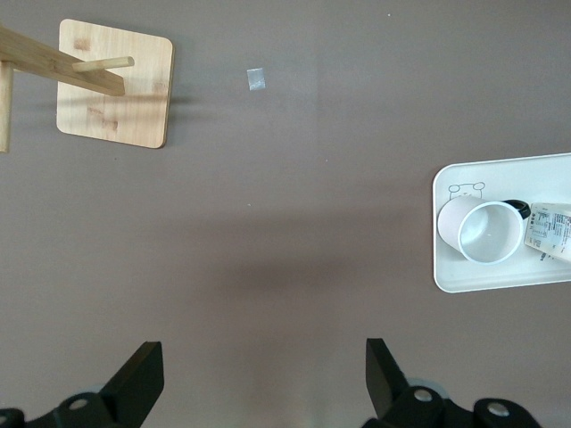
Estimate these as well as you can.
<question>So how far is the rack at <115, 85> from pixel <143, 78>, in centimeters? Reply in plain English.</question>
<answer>Straight-line distance, the rack at <115, 85> to pixel <143, 78>: 4.2 cm.</answer>
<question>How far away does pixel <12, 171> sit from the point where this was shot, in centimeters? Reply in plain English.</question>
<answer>Seen from the camera, pixel <12, 171> lies at a depth of 54.1 cm.</answer>
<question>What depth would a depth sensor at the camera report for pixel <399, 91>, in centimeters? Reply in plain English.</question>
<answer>From the viewpoint of this photo, pixel <399, 91> is 52.8 cm away.</answer>
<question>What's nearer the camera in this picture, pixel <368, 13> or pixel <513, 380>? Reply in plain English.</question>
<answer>In the comparison between pixel <368, 13> and pixel <513, 380>, the closer to the camera is pixel <368, 13>.</answer>
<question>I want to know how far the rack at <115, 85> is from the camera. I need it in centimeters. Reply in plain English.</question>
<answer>The camera depth at the rack at <115, 85> is 48.7 cm.</answer>
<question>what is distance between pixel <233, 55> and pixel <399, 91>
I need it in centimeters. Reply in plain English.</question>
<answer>In the real scene, pixel <233, 55> and pixel <399, 91> are separated by 25.7 cm, point to point.</answer>
